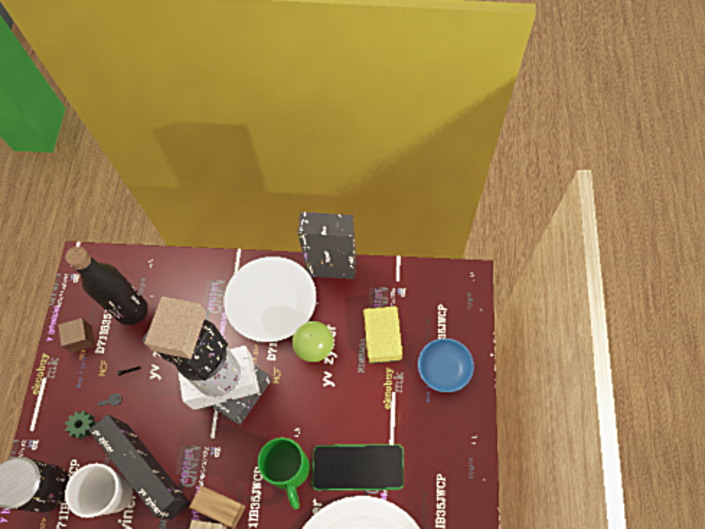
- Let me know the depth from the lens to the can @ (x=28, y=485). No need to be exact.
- 956 millimetres
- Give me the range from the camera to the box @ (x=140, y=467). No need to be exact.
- 982 millimetres
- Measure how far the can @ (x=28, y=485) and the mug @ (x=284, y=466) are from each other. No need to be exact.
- 377 millimetres
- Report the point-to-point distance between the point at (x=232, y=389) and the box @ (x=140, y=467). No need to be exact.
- 177 millimetres
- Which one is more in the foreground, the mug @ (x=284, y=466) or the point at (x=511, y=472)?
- the mug @ (x=284, y=466)
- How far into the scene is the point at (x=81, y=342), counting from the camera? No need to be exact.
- 1128 millimetres
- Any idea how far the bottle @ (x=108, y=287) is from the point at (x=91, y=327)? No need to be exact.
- 169 millimetres
